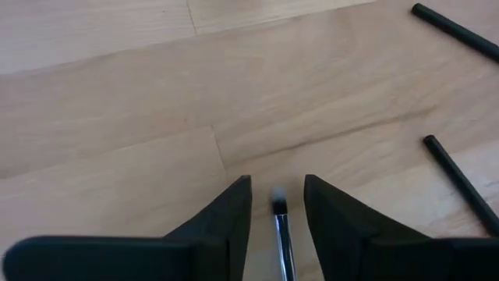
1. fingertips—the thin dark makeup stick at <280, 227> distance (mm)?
18
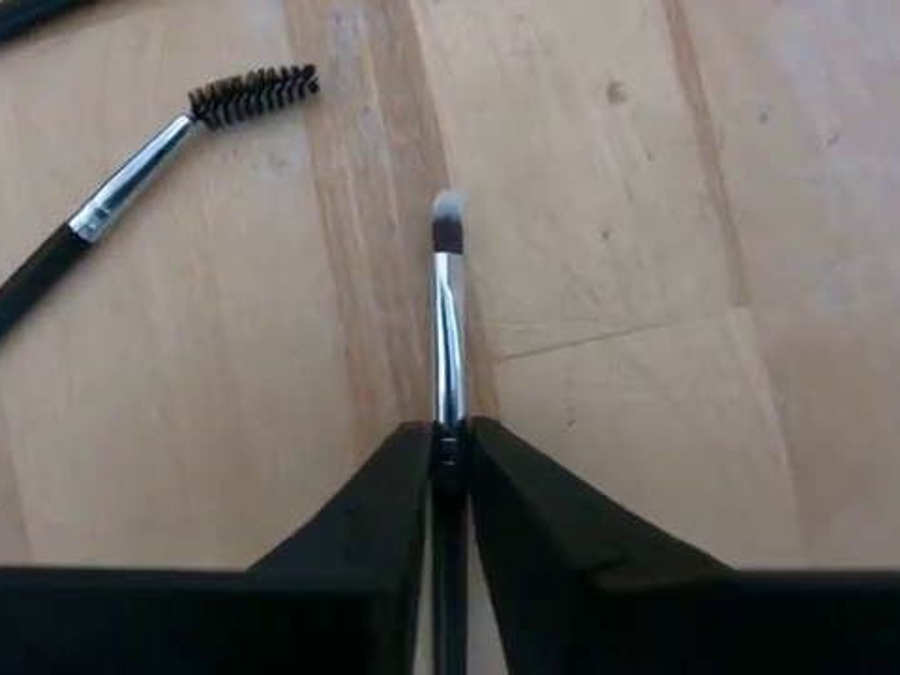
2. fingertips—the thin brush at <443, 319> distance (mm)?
22
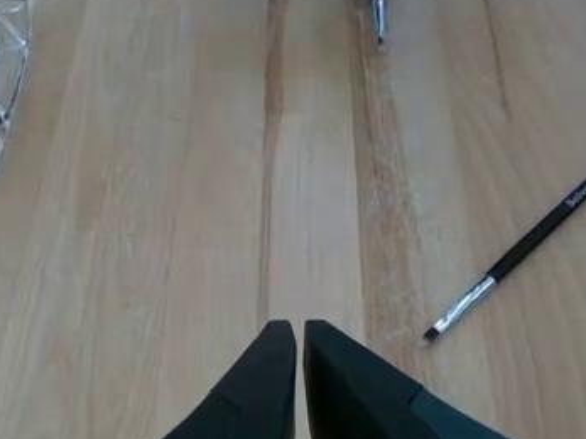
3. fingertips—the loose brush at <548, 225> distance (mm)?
161
